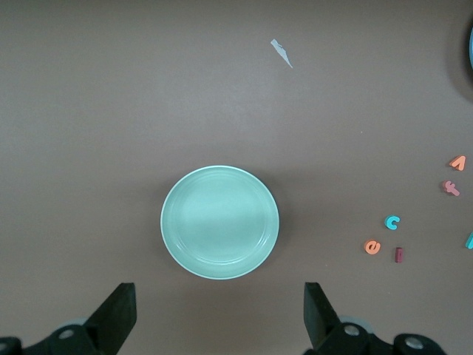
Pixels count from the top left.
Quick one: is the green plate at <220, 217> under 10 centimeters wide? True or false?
False
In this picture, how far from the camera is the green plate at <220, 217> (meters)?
0.501
